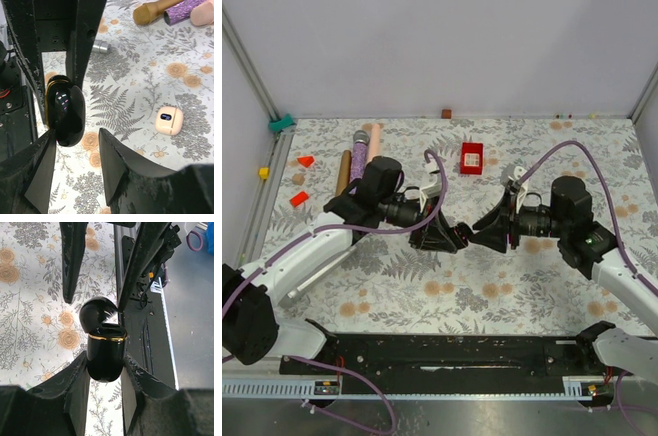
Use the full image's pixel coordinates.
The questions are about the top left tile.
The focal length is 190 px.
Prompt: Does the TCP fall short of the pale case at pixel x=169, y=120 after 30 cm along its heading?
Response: no

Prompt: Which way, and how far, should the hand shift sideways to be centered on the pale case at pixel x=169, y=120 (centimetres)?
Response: right 16 cm

